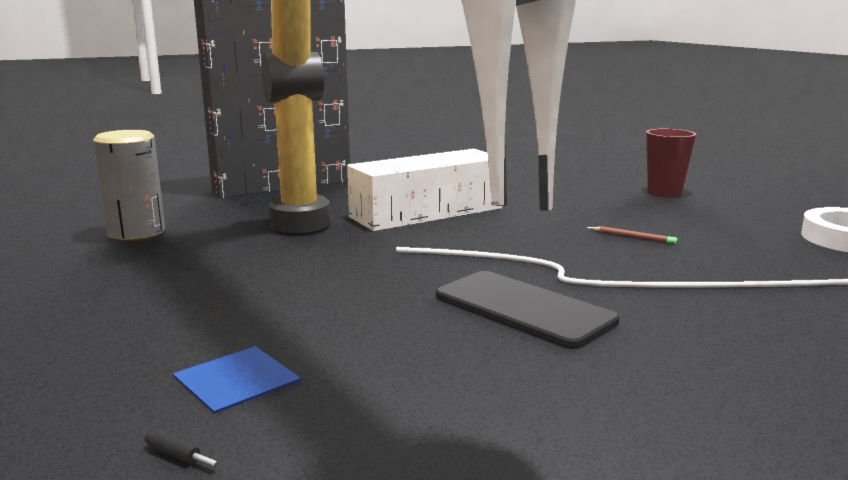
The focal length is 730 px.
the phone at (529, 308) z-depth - 655 millimetres
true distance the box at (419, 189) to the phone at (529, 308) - 305 millimetres
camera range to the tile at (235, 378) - 548 millimetres
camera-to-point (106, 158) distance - 826 millimetres
